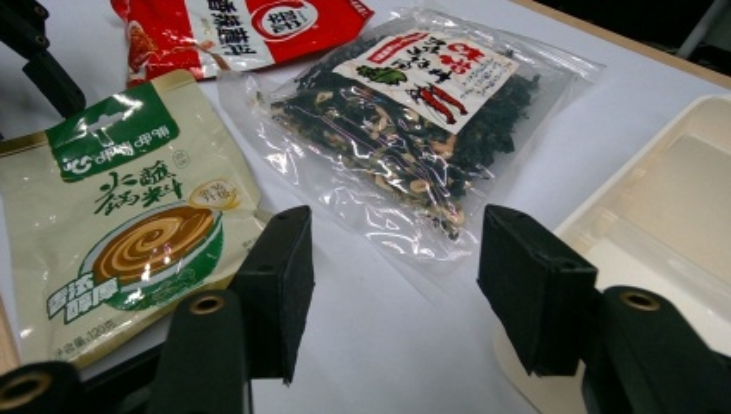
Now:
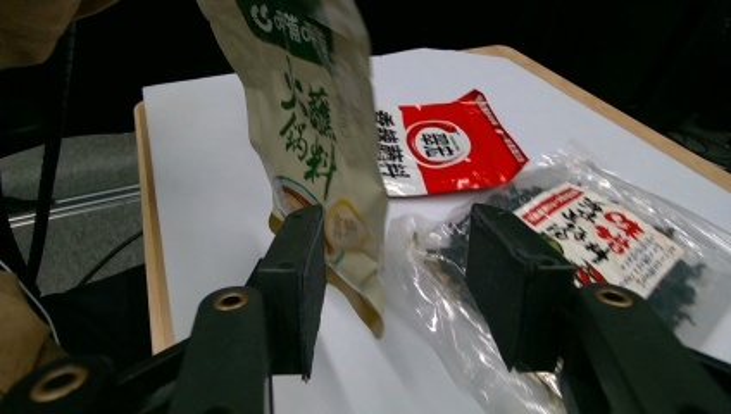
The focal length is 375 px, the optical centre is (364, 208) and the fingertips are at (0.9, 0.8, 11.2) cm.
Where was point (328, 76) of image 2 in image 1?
out of view
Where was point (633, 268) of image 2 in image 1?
[474, 83]
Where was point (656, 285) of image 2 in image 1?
[493, 93]
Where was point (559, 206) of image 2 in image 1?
[404, 45]
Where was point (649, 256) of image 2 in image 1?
[488, 72]
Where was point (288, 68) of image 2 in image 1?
out of view
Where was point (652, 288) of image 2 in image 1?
[490, 95]
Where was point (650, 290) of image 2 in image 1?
[488, 97]
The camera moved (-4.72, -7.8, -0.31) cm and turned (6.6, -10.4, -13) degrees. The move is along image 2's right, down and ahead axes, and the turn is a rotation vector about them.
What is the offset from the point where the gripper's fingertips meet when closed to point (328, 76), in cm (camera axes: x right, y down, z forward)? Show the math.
Match in image 1: out of view, so can't triangulate
Depth by eye ~ 13.7 cm
Right of the camera = (x - centre x) * depth / focal length = (328 - 364) * 13.7 / 375 = -1.3 cm
Down from the camera = (y - centre y) * depth / focal length = (76 - 208) * 13.7 / 375 = -4.8 cm
From the fingertips = (right, down, depth) - fingertips = (-1.3, -4.8, 13.7) - (0.9, 0.8, 11.2) = (-2.2, -5.6, 2.5) cm
Between the fingers? no
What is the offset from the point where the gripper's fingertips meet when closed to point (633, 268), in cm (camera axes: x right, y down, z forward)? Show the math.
Match in image 1: (474, 83)
Lens distortion: small
Without the rotation = (474, 83) rotated by (-6.6, 10.4, 13) degrees = (571, 158)
Disparity in y = 158 - 268 = -110 px
Pixels from centre = 158 - 208 = -50 px
Depth = (focal length * move down - pixels from centre * move ahead) / disparity = (375 * (-7.8) - (-50) * (-0.31)) / (-110) = (-2925 - 15.5) / (-110) = -2940.5 / (-110) = 26.7 cm
Right of the camera ~ 19.4 cm
Down from the camera ~ 4.3 cm
From the fingertips = (right, down, depth) - fingertips = (19.4, 4.3, 26.7) - (0.9, 0.8, 11.2) = (18.5, 3.5, 15.5) cm
Between the fingers? no
